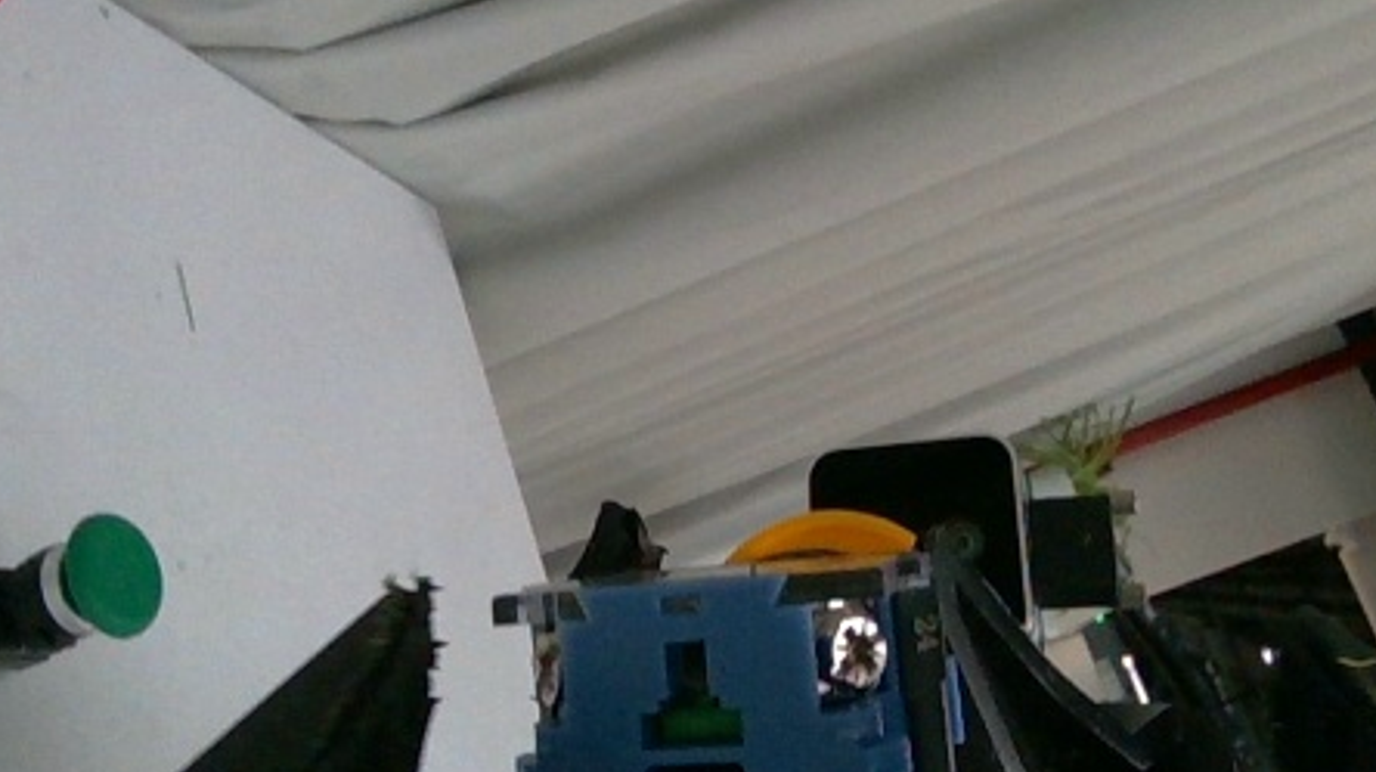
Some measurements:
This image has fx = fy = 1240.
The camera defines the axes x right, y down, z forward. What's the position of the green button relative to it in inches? (-7.2, 2.6, 14.4)
